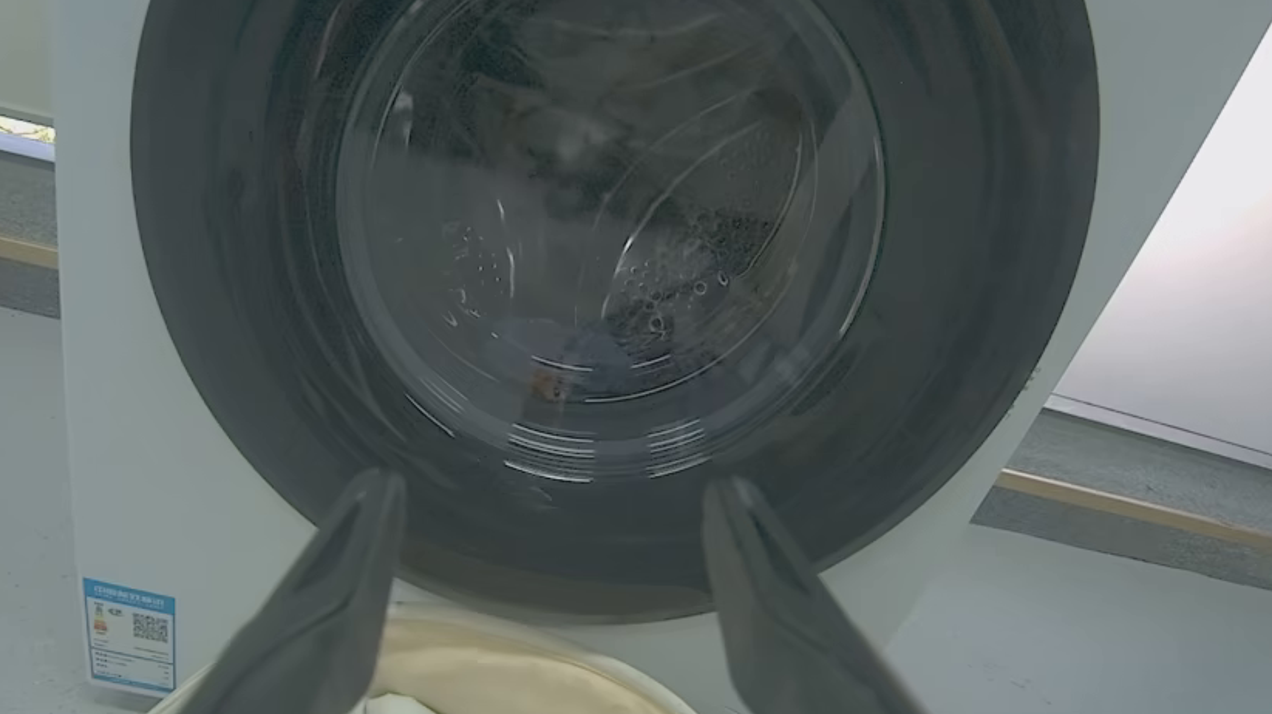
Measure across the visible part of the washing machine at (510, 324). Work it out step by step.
Physical size ≈ 63.2 cm
Edges: (62, 324), (1091, 324)
Size in pixels = 1091 − 62 = 1029 px
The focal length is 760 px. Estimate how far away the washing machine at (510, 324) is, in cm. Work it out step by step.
Distance from the camera = focal length × physical size / size in pixels = 760 × 63.2 / 1029 = 46.7 cm
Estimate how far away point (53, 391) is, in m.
1.04
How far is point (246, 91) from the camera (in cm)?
38.0
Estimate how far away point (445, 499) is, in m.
0.48
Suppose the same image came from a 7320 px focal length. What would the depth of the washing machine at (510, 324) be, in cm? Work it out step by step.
Distance from the camera = focal length × physical size / size in pixels = 7320 × 63.2 / 1029 = 449.6 cm
